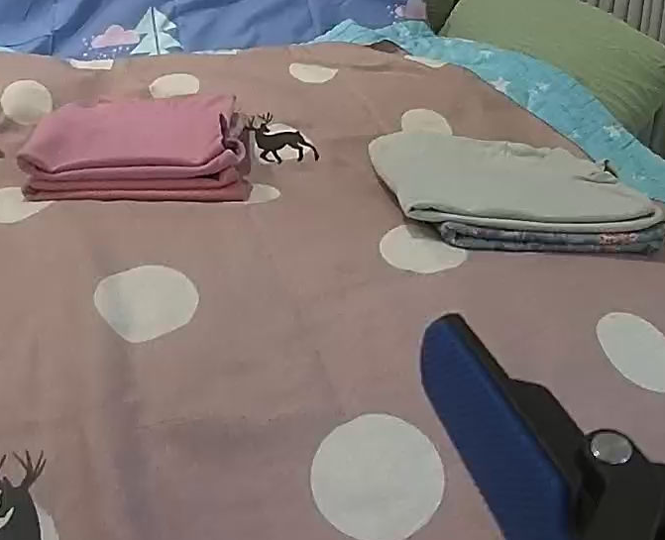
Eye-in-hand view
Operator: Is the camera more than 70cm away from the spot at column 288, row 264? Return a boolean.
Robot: False
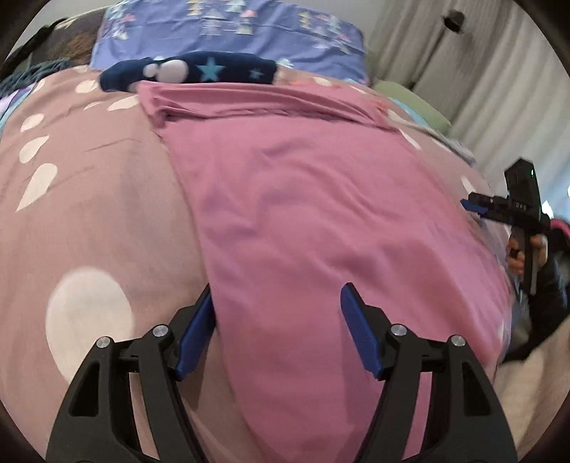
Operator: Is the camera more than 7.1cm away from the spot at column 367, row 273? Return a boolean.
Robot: True
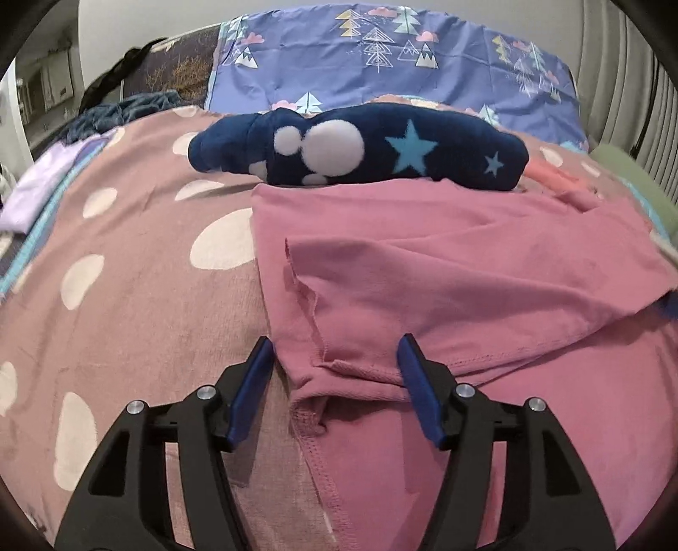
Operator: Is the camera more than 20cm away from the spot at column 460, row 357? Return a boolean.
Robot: False
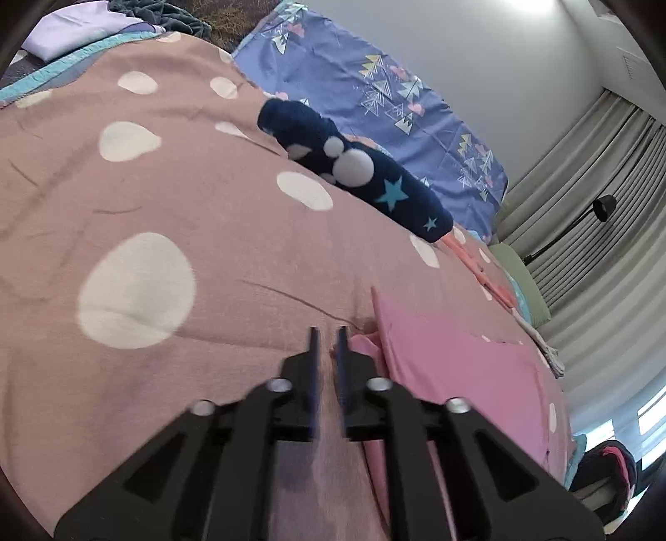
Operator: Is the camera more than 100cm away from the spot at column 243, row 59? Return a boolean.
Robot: False
